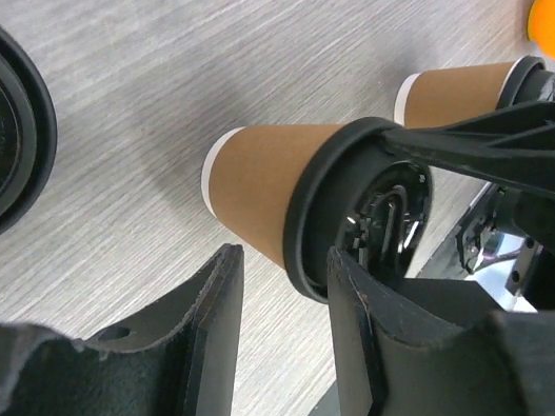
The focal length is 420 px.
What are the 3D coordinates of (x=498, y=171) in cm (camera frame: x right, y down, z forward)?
(7.9, -1.3, 14.4)

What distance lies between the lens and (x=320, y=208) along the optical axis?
16.1cm

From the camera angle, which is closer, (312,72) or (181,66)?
(181,66)

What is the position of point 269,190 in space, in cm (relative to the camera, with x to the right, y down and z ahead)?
(-0.3, -0.8, 17.6)

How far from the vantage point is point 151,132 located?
210 millimetres

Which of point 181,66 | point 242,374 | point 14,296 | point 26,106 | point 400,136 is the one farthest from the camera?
point 242,374

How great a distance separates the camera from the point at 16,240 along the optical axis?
18.1cm

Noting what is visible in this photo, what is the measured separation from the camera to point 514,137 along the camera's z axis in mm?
156

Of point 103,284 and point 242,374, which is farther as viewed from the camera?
point 242,374

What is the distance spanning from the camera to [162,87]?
0.683 ft

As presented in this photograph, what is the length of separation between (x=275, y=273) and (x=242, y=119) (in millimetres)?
114

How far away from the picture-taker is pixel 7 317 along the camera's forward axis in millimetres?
187

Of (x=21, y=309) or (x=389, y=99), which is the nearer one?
(x=21, y=309)

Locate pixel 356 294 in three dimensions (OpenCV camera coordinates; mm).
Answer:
(18, 20, 96)

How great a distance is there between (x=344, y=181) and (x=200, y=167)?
0.102 metres

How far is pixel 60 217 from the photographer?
0.627 feet

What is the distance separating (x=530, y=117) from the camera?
175 mm

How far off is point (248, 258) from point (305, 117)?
0.337 ft

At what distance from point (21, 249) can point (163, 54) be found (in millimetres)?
111

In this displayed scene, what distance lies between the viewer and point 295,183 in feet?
0.538

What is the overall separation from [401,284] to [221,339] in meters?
0.125

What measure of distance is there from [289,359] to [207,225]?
0.498ft

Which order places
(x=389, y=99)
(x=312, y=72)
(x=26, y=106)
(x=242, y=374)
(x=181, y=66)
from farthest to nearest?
(x=389, y=99) → (x=242, y=374) → (x=312, y=72) → (x=181, y=66) → (x=26, y=106)
